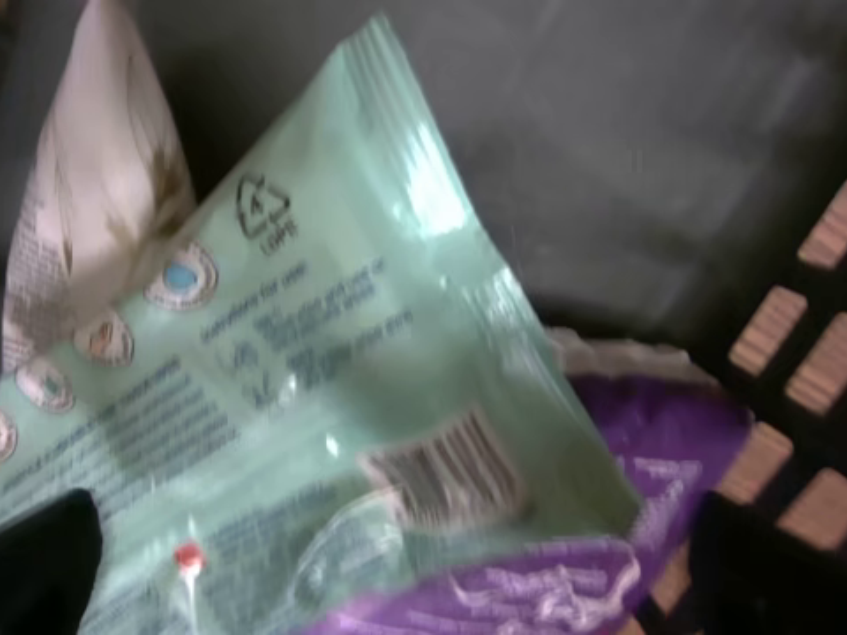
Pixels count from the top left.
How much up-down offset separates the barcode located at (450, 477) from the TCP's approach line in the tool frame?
up: 1.1 centimeters
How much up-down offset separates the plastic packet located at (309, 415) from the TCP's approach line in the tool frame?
up: 1.6 centimeters
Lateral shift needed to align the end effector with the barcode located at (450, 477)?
right: 1.1 centimeters
